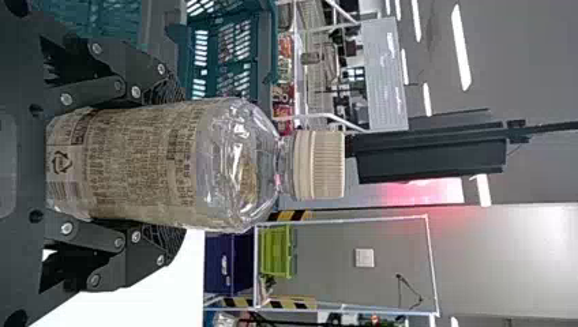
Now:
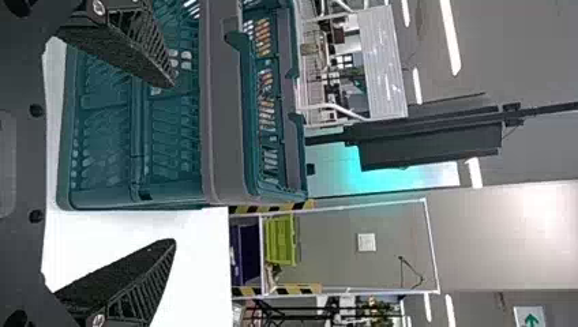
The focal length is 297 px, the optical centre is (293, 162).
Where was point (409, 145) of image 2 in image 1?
[409, 158]
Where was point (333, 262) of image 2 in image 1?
[329, 276]
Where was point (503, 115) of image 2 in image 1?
[507, 131]
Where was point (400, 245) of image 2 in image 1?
[398, 263]
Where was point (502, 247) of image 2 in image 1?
[507, 270]
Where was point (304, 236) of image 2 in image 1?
[301, 248]
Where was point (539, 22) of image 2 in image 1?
[551, 39]
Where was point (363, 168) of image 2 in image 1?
[360, 180]
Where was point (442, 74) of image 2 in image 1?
[452, 88]
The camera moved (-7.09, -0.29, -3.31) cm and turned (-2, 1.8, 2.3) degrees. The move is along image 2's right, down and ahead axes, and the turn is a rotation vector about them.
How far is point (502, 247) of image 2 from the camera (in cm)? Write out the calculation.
Match in image 1: (507, 270)
Lens distortion: small
With the camera's turn undone = (507, 270) rotated by (2, -1.8, -2.3) degrees = (495, 248)
Parallax in x = 495 - 502 = -7 px, too small to triangulate
Depth by eye ≈ 198.8 cm
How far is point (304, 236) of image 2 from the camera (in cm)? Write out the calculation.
Match in image 1: (301, 248)
Lens distortion: small
With the camera's turn undone = (301, 248) rotated by (2, -1.8, -2.3) degrees = (295, 237)
Parallax in x = 295 - 304 = -9 px, too small to triangulate
Depth by eye ≈ 231.4 cm
